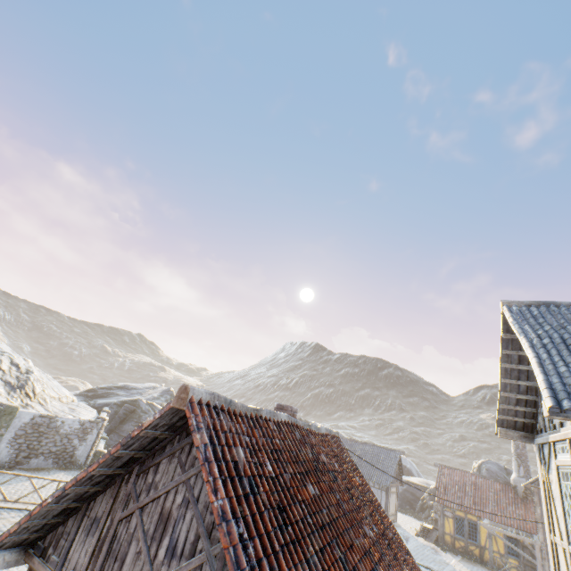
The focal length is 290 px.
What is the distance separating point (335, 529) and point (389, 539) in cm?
343

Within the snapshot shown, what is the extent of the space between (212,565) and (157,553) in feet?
3.10

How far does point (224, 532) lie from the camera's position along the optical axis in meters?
3.03

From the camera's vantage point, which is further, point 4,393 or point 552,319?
point 4,393

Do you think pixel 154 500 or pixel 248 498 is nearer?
pixel 248 498

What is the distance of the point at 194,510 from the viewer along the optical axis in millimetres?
3910

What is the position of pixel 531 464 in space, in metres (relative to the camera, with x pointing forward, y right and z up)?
(69.75, 60.05, -43.70)

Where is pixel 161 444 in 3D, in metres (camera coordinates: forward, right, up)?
(4.61, -2.01, -2.57)

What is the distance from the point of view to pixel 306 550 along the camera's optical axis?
391 centimetres

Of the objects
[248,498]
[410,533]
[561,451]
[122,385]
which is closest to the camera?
[248,498]

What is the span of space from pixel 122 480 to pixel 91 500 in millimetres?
635

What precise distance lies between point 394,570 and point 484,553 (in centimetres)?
2464

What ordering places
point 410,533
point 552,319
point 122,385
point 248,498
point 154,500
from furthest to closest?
1. point 122,385
2. point 410,533
3. point 552,319
4. point 154,500
5. point 248,498

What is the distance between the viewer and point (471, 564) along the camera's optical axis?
67.8 feet

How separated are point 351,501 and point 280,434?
8.86ft

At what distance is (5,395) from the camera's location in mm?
21078

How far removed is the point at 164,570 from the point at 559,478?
761cm

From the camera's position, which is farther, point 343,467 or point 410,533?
point 410,533

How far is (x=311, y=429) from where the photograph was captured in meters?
7.97

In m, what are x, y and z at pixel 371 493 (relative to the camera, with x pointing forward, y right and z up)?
(8.68, 2.62, -6.33)

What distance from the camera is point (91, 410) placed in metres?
29.2

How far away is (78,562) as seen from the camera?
168 inches

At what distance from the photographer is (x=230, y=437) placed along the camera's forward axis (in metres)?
4.30
